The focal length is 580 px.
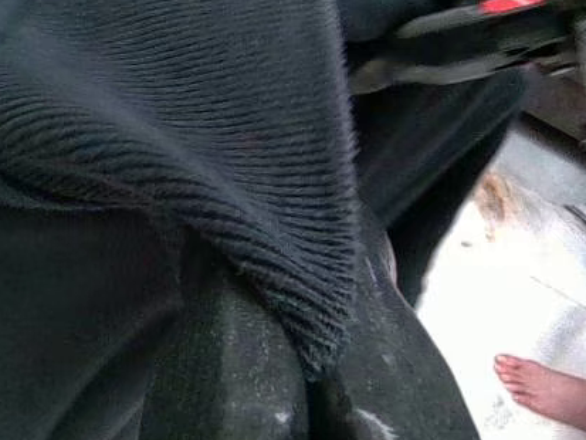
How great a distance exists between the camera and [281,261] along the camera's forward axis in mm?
62

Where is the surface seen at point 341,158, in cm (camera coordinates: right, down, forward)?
(0.6, -0.7, 7.1)

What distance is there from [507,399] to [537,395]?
0.172 ft

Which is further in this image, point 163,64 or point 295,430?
point 163,64

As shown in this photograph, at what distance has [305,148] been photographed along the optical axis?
0.072 m

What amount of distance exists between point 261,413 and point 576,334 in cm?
118.2

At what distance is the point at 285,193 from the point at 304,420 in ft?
0.084

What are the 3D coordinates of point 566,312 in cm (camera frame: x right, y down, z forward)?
(50.3, 17.1, 112.2)

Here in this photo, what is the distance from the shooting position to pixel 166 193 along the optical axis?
0.219ft

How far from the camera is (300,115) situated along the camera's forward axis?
76 mm

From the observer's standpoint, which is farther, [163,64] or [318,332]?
[163,64]

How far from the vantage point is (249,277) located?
0.062 meters

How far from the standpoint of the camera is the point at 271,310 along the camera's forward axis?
0.200ft

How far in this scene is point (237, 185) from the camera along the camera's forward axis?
70 mm

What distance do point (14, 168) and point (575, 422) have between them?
1.104m

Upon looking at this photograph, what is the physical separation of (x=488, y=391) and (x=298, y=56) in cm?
101.3

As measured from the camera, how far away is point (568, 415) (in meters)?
1.002

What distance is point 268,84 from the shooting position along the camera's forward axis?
0.081 m

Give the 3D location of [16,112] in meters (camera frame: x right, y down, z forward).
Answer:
(-0.038, -0.015, 0.077)

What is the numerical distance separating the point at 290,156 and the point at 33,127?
35 mm

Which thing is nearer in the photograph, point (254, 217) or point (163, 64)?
point (254, 217)
